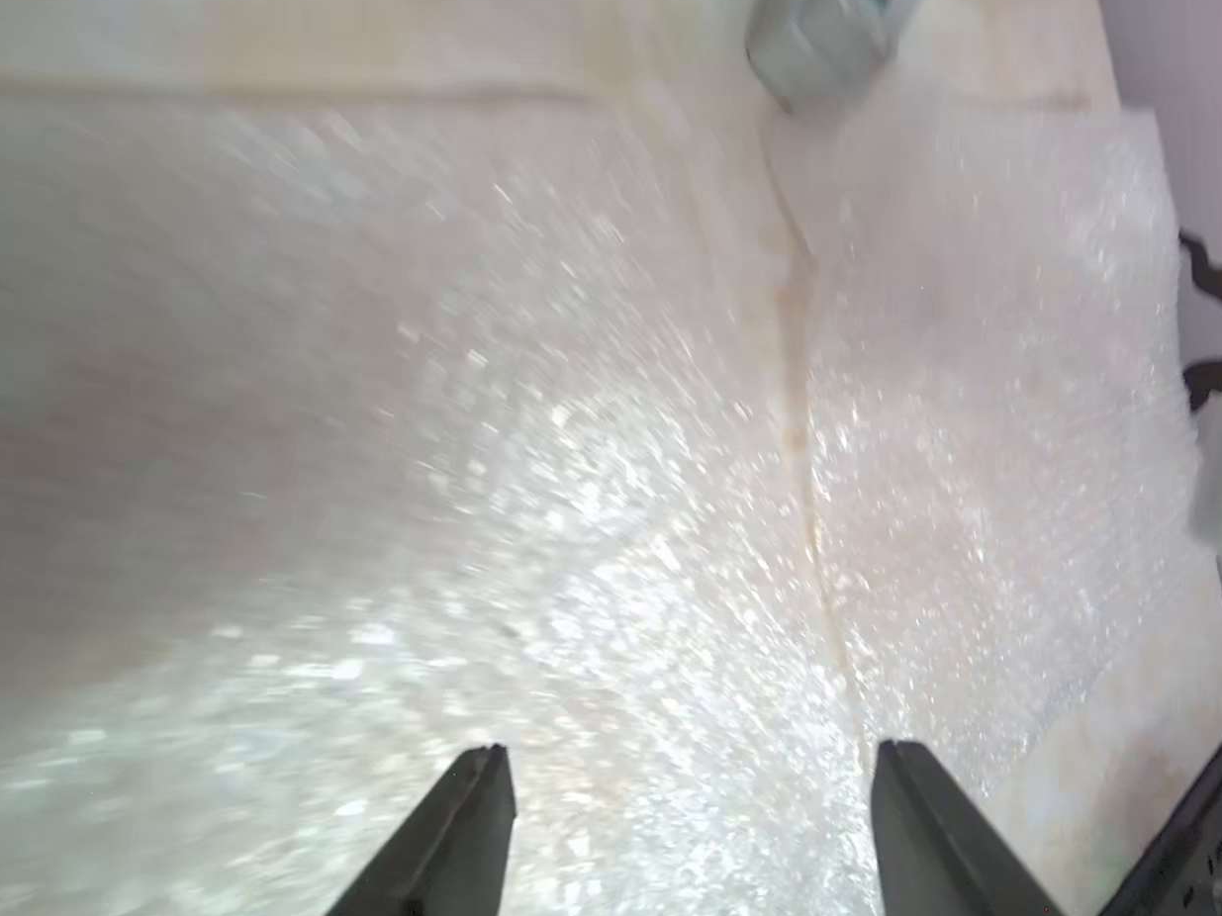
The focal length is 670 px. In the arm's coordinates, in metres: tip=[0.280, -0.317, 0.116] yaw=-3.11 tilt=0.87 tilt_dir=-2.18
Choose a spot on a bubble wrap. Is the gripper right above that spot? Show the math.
Bubble wrap: at (1005, 458)
Going straight down, the gripper lands at: (458, 680)
Offset right in the image ≈ 0.274 m
Offset up in the image ≈ 0.076 m
Image right, in the arm's axes = (cos(yaw), sin(yaw)) = (cos(-3.11), sin(-3.11)) = (-1.000, -0.032)
Image up, in the arm's axes = (-sin(yaw), cos(yaw)) = (0.032, -1.000)
Move = offset right × image right + offset up × image up = 0.274 × (-1.000, -0.032) + 0.076 × (0.032, -1.000) = (-0.272, -0.085) m
Target = tip + move = (0.280, -0.317) + (-0.272, -0.085) = (0.008, -0.402) m
Distance to move = √((-0.272)² + (-0.085)²) = 0.285 m
Lined up (within 0.02 m)? 0.285 ≥ 0.02, so no
